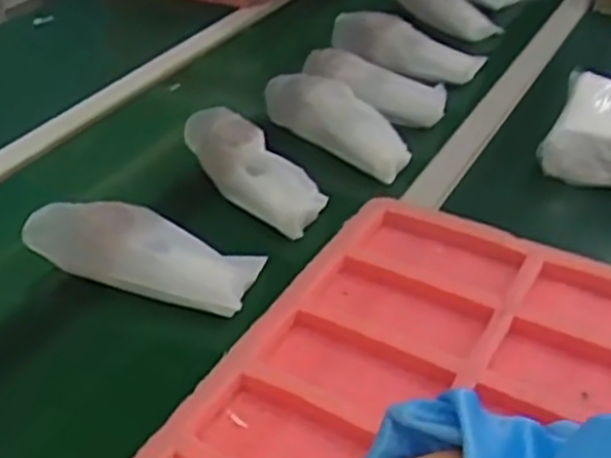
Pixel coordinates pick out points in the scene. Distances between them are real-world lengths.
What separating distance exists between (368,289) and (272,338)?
0.332 ft

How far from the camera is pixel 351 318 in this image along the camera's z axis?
636mm

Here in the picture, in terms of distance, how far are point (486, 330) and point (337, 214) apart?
8.72 inches

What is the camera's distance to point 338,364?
61.0 cm

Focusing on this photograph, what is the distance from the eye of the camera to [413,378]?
596 mm

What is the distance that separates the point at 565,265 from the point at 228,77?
0.790 metres

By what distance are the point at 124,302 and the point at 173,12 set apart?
776mm

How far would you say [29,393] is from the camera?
0.806 meters

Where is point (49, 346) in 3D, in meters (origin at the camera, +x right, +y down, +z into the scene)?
(-0.255, 0.117, 0.774)

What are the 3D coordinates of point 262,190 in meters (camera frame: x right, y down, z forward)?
(-0.043, -0.039, 0.791)

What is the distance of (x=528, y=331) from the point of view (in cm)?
62.8

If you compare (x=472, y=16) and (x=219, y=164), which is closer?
(x=219, y=164)

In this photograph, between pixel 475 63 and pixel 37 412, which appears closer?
pixel 37 412

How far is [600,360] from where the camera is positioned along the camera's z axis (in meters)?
0.606

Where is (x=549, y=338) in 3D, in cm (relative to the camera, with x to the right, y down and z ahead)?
(19.4, 8.7, 62.6)

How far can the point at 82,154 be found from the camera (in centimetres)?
133.4

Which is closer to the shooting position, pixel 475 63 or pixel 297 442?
pixel 297 442

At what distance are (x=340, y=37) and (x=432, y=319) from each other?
1.949ft

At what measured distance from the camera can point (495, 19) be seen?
4.057 feet

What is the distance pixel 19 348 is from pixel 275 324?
1.017ft

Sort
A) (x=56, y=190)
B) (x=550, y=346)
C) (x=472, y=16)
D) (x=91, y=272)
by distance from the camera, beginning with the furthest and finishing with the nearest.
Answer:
1. (x=56, y=190)
2. (x=472, y=16)
3. (x=91, y=272)
4. (x=550, y=346)

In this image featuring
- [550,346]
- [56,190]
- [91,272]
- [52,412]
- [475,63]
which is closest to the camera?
[550,346]

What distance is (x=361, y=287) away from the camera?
67.8 cm
